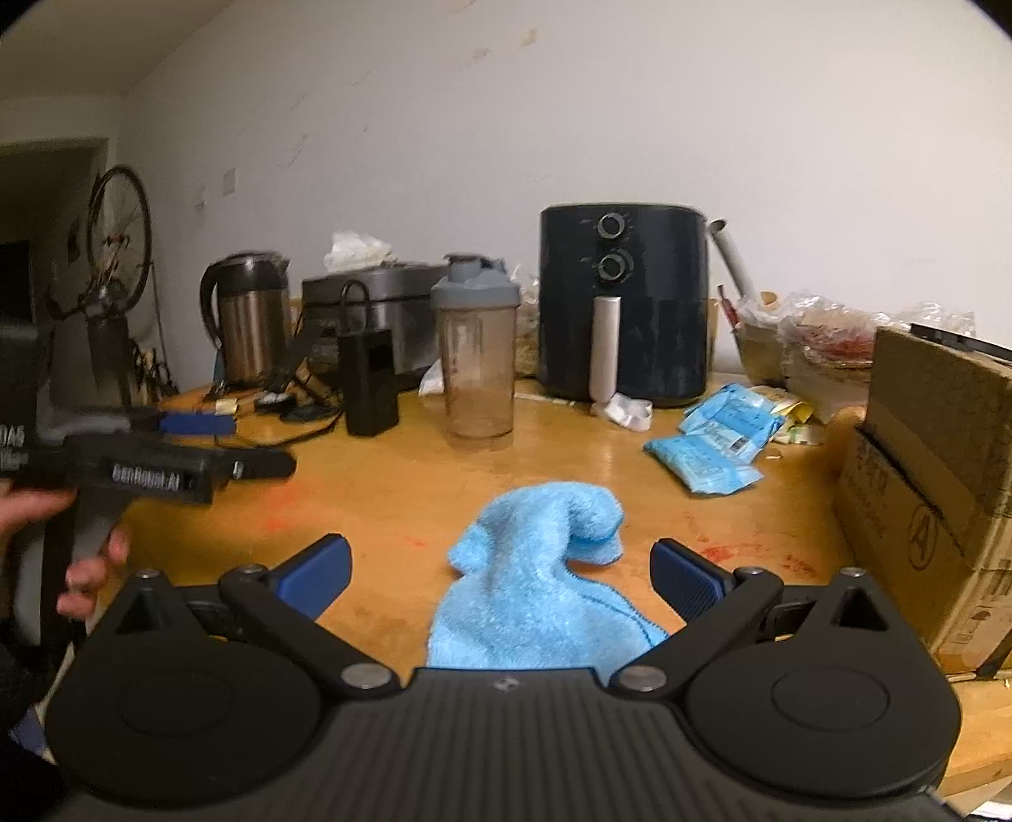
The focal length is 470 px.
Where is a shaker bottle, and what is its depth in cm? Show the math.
Position in the image: (478, 374)
Edges: (475, 255), (475, 441)
Size in pixels = 441 - 255 = 186 px
Physical size ≈ 19.3 cm
Depth = focal length * physical size / size in pixels = 470 * 19.3 / 186 = 48.8 cm
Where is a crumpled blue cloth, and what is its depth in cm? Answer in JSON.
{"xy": [538, 576], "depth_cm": 19.5}
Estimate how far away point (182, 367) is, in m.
1.766
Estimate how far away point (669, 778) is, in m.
0.037
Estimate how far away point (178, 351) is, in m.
1.758
